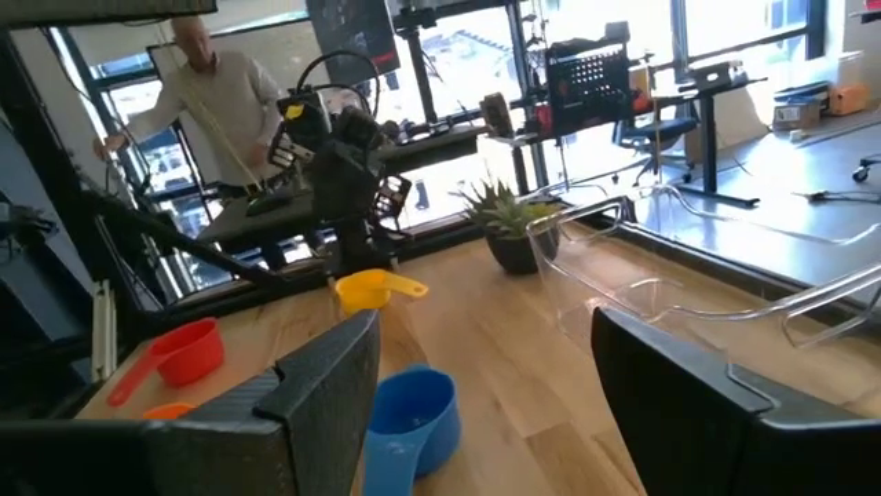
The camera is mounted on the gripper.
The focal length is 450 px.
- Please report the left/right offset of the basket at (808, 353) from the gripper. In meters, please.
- 0.269 meters right.
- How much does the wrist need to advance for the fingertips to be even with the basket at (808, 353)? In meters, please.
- 0.199 meters.
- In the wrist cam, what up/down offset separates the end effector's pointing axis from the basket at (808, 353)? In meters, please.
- 0.141 meters down.
